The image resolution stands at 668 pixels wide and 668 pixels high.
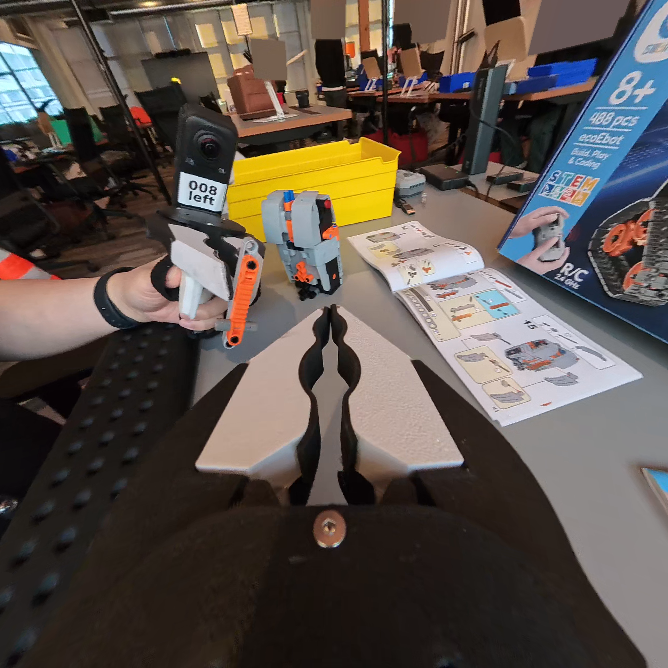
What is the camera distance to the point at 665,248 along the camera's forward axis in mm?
211

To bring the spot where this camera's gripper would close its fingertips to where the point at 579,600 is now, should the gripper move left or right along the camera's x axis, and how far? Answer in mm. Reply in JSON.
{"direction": "right", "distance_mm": 41}

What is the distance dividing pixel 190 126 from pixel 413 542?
0.292 metres

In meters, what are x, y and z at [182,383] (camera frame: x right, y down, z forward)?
(-0.136, 0.044, 0.252)

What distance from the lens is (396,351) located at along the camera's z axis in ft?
0.332

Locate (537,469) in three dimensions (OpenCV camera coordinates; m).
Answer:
(0.130, 0.086, 0.179)

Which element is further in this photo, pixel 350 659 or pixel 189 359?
pixel 189 359

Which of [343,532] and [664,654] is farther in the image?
[664,654]

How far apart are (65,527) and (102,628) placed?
19.5cm

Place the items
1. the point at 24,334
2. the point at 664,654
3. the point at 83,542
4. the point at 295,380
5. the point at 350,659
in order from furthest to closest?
the point at 24,334 → the point at 83,542 → the point at 664,654 → the point at 295,380 → the point at 350,659

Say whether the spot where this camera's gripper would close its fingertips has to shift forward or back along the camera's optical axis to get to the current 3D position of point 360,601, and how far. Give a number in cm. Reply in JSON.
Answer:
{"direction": "back", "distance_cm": 11.1}

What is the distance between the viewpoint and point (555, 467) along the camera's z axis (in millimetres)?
178

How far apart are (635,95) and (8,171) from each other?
2.835 m

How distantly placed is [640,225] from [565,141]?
11.7 cm

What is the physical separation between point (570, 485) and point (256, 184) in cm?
48.8

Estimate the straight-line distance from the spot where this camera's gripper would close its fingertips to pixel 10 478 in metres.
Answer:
0.292

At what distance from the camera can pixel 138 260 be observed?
2.291 metres

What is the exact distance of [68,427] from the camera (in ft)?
0.740

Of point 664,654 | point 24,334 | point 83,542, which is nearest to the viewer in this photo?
point 664,654

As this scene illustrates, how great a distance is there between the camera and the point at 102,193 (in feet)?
8.931

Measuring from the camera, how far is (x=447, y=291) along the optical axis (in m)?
0.314

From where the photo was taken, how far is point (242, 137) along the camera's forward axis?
4.679 ft

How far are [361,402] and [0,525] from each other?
0.979 feet

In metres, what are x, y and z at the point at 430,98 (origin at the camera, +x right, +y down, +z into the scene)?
(0.833, -2.034, 2.426)

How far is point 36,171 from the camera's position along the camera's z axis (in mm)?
2642

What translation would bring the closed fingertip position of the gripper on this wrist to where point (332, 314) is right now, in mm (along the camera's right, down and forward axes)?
(1, 4, -27)

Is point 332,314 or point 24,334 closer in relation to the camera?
point 332,314
